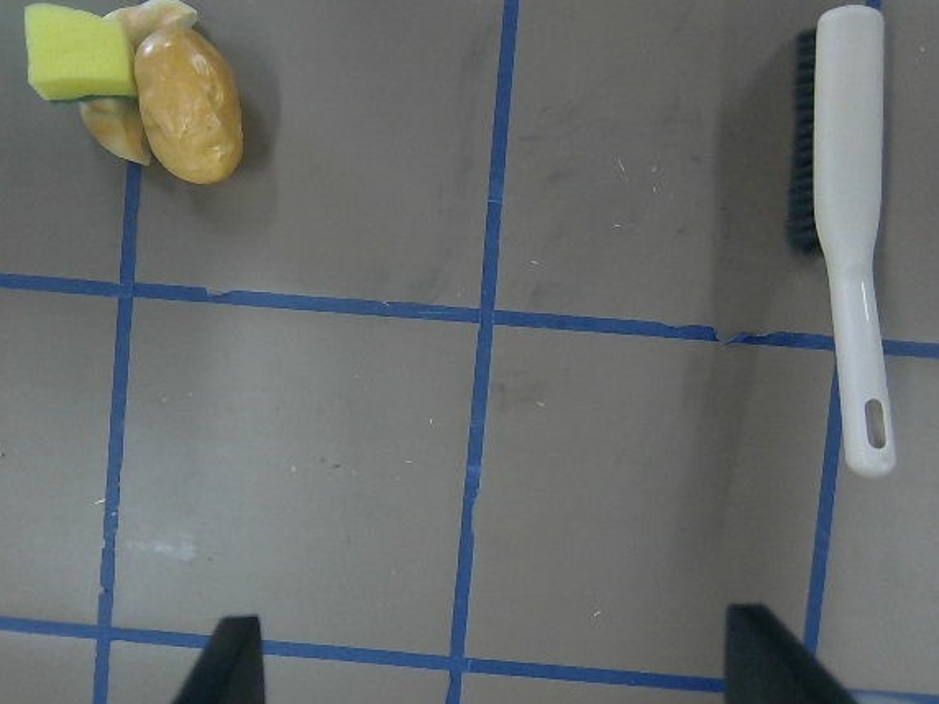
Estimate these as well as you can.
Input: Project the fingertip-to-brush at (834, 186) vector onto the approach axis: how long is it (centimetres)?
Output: 30.4 centimetres
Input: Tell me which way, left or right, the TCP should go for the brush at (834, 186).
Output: Right
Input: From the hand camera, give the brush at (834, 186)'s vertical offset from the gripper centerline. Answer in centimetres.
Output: Up: 12.6 centimetres
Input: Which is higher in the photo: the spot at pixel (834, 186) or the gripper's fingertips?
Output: The spot at pixel (834, 186)
